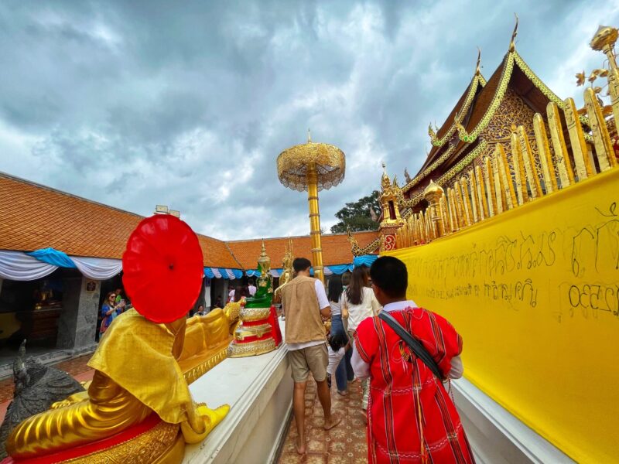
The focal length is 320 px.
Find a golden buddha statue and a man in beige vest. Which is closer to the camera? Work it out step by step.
Golden buddha statue: at (285, 271), depth ~ 385.2 cm
Man in beige vest: at (306, 342), depth ~ 276.6 cm
Compare the depths: 276.6 < 385.2
Answer: man in beige vest
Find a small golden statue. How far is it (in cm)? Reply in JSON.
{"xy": [257, 318], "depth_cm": 310.7}
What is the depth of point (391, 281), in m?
1.71
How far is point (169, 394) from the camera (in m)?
1.55
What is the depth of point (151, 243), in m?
1.62
